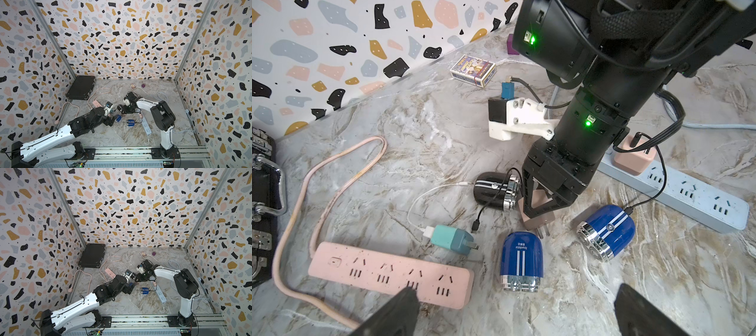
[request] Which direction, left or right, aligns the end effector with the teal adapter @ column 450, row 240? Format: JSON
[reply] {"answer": "left"}
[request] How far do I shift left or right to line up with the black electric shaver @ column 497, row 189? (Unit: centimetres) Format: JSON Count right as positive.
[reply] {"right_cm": -2.8}
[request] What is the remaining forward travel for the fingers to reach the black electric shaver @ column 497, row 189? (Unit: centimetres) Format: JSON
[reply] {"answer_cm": 19.8}
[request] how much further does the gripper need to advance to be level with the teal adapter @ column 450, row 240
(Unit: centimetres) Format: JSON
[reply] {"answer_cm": 13.8}
